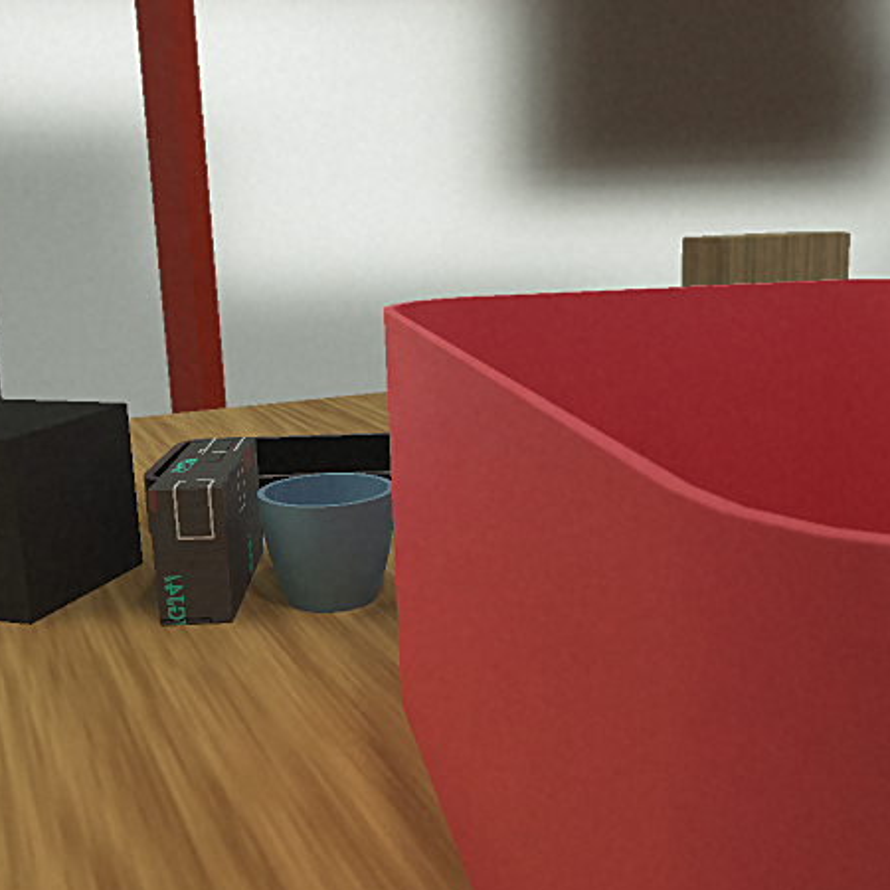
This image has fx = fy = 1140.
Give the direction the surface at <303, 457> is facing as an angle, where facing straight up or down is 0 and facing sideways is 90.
Roughly 90 deg
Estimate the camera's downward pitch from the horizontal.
Roughly 12 deg
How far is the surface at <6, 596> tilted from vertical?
Roughly 0 deg
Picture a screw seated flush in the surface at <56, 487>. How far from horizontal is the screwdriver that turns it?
Roughly 0 deg
